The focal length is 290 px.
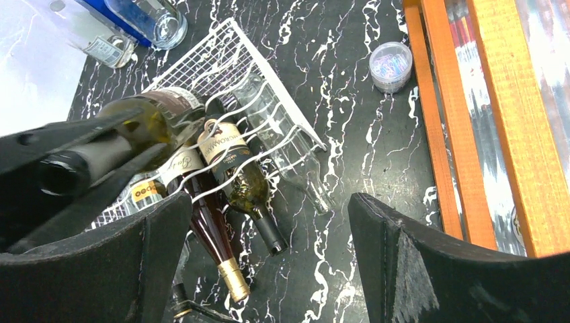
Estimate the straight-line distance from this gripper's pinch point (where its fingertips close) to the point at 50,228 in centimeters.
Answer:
13.6

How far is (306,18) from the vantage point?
547mm

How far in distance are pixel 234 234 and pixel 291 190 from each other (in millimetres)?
128

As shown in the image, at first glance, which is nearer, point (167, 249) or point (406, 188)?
point (167, 249)

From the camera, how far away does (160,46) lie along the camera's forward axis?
25.74 inches

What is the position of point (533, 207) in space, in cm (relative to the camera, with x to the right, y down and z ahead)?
(11.6, 2.0, 13.5)

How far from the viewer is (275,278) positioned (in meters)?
0.472

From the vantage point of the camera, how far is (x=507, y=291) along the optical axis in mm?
51

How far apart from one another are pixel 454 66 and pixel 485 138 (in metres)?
0.078

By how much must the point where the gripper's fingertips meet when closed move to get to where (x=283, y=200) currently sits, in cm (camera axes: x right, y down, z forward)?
(0.4, 4.4, 34.4)

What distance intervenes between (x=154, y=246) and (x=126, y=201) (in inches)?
18.38

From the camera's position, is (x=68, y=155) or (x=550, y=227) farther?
(x=68, y=155)

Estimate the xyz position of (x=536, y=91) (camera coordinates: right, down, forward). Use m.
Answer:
(0.124, -0.036, 0.142)

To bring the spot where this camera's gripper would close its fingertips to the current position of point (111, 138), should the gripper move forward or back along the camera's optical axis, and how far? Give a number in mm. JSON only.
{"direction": "forward", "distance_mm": 64}

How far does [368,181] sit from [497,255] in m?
0.388

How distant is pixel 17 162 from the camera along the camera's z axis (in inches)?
6.58

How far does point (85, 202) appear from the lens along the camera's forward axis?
0.193m

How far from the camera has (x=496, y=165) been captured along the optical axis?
0.858 feet

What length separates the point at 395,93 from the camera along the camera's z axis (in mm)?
461

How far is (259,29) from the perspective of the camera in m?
0.581

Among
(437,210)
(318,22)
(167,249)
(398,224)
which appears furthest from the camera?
(318,22)

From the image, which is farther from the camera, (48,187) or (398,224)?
(48,187)

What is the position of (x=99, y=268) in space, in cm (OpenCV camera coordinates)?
(-4.8, 2.7, 7.4)

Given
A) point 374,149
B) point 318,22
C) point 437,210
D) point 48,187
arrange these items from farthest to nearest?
point 318,22
point 374,149
point 437,210
point 48,187

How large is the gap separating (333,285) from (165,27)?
1.955ft

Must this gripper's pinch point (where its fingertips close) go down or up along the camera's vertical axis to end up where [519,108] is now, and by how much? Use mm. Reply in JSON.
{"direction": "up", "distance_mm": 45}

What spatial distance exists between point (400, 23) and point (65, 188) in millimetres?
511
